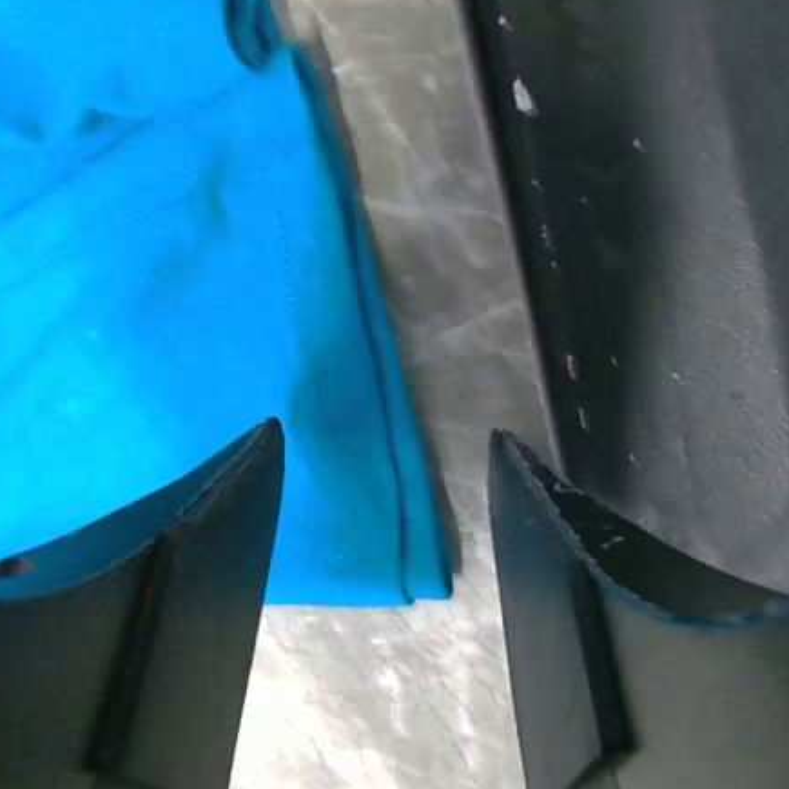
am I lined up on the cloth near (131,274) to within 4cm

nope

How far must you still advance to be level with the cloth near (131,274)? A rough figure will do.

Estimated 0.03m.

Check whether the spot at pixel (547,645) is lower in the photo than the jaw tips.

Yep.

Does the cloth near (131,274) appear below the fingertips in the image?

Nope.

